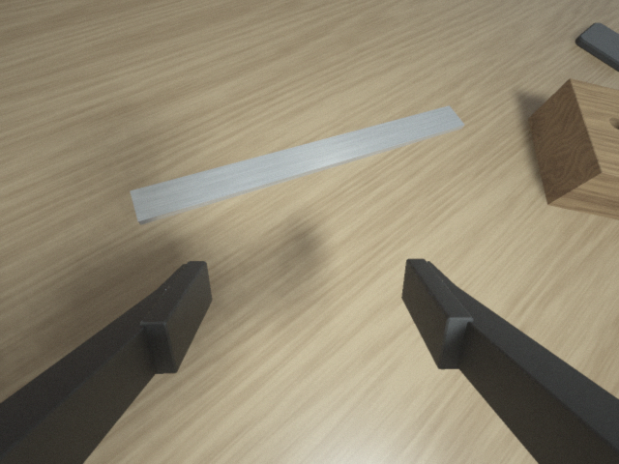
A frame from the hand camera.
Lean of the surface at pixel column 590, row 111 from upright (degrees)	90°
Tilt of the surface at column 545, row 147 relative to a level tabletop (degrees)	90°
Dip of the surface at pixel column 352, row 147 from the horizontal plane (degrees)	0°
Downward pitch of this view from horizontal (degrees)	64°
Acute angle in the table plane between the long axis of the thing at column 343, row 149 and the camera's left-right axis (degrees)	25°
